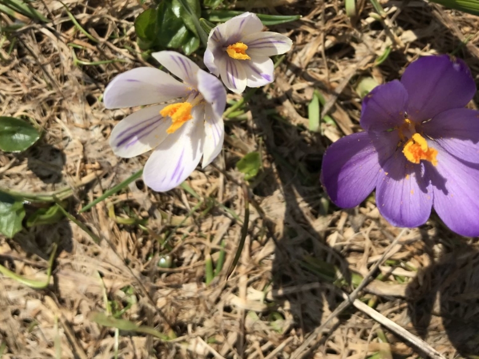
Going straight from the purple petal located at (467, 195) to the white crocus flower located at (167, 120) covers 10 centimetres.
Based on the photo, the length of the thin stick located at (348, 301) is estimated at 7 centimetres.
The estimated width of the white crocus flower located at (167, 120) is 4 centimetres.
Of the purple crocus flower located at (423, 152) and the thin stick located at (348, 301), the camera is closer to the purple crocus flower.
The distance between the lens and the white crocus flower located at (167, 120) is 24 centimetres.
